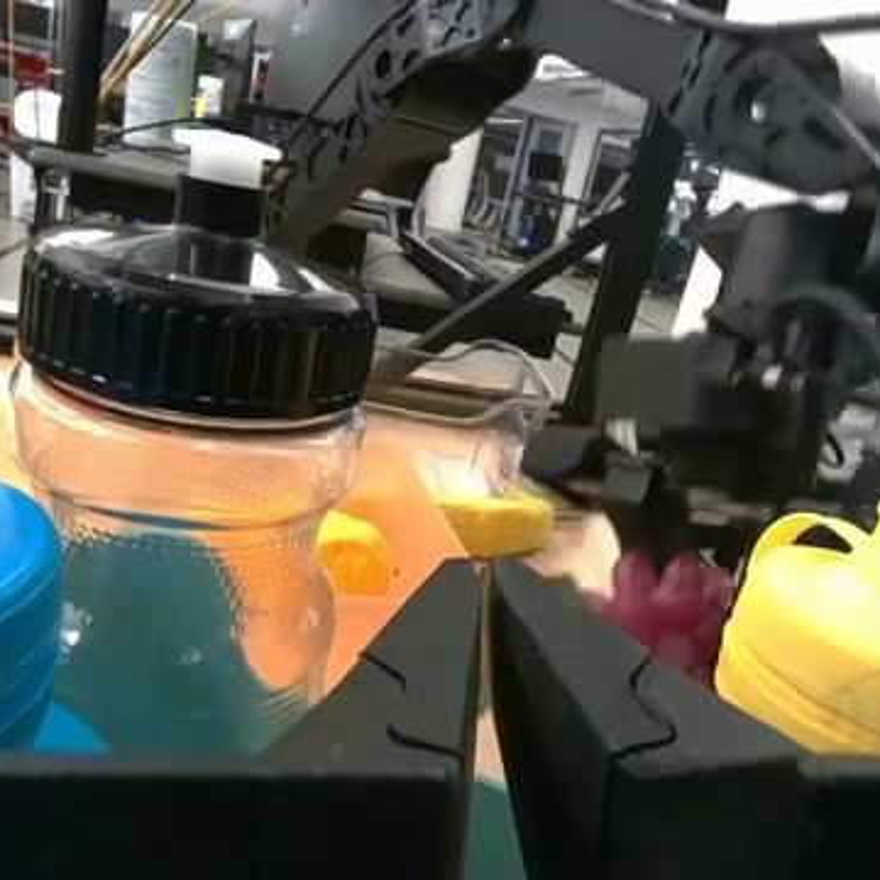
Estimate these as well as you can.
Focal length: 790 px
Trimming the picture from its left side, which would disappear sooner: the yellow bottle at [876, 668] or the black lid? The black lid.
Cutting the photo along a vertical line between the yellow bottle at [876, 668] and the black lid, which half, right or left, would the black lid end up in? Left.
If this photo were rotated 180 degrees, which would then sit nearer the top edge, the yellow bottle at [876, 668] or the black lid? The yellow bottle.
